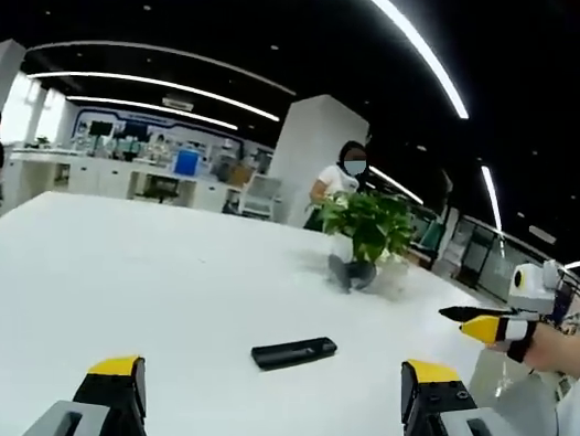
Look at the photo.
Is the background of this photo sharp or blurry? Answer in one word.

Blurry

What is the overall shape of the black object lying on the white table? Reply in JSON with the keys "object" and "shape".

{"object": "black object on the table", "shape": "long, narrow bar"}

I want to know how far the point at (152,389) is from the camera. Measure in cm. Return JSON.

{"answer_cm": 17.1}

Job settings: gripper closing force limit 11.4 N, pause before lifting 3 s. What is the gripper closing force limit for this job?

The gripper closing force limit is 11.4 N.

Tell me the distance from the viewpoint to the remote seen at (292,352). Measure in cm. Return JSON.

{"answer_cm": 30.7}

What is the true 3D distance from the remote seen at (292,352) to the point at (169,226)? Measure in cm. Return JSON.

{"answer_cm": 60.2}

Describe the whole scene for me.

A white table fills the foreground, with a black handheld device and a leafy green plant on it, and yellow-tipped gripper jaws show at the bottom edge. A person stands behind the plant, and another yellow-tipped gripper comes in from the right beside someone's arm. Behind them is a large room with white counters, a dark ceiling and long strip lights.

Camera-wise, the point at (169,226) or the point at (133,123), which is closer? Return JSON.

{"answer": "point at (169,226)"}

